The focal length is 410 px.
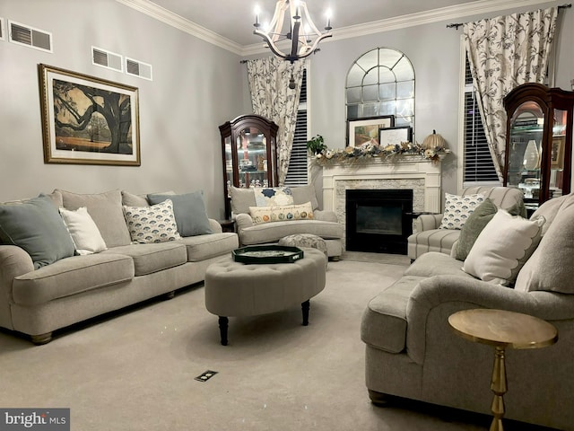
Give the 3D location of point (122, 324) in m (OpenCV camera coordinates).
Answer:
(-1.22, 0.81, 3.05)

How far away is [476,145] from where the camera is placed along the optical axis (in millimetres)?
5094

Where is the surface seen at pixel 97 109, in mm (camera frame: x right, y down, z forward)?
(-1926, -1079, 4164)

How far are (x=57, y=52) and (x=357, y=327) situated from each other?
3584mm

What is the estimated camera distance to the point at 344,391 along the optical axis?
6.62 ft

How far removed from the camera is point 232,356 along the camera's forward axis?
2.44m

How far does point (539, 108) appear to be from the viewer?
4281 millimetres

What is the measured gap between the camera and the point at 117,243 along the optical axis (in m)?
3.72

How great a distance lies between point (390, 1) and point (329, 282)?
3325 millimetres

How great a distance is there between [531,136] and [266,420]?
4178mm

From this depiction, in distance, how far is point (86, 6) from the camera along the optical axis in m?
4.01

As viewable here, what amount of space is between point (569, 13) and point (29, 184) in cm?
578

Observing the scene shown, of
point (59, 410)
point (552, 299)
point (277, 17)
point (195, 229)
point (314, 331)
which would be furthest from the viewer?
point (195, 229)

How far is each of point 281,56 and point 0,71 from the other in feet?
7.59

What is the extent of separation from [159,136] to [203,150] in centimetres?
82

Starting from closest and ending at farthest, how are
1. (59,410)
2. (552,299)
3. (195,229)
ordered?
(552,299) → (59,410) → (195,229)

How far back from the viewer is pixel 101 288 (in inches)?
121

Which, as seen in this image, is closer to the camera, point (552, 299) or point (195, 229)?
point (552, 299)

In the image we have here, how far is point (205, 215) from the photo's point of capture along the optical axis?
452cm

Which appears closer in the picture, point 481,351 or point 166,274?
point 481,351

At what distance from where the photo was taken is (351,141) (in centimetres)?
577

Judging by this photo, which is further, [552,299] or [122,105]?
[122,105]

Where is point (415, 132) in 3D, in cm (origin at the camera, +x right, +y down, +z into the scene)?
(170, -110, 543)
